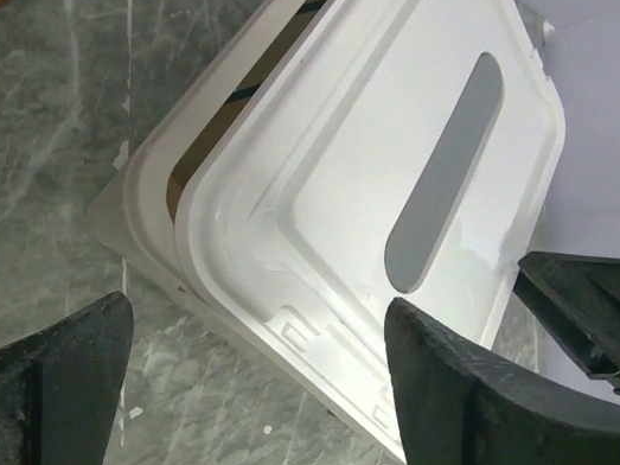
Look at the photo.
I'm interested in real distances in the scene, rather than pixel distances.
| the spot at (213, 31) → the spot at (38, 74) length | 5.3 in |
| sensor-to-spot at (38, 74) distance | 11.5 in |
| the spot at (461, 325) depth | 11.6 in |
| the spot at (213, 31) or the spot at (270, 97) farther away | the spot at (213, 31) |
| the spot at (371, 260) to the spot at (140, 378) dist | 7.1 in |
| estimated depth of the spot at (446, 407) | 3.8 in |
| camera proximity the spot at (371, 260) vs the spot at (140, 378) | the spot at (371, 260) |
